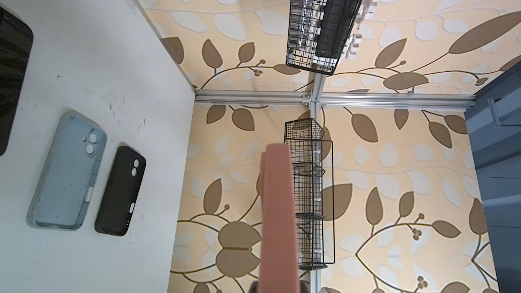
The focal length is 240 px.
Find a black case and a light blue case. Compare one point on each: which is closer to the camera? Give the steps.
Black case: pixel (121, 192), depth ≈ 44.4 cm
Light blue case: pixel (59, 203), depth ≈ 32.6 cm
Depths: 32.6 < 44.4
Answer: light blue case
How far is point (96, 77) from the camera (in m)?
0.386
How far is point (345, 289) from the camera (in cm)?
68.1
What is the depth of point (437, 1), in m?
0.489
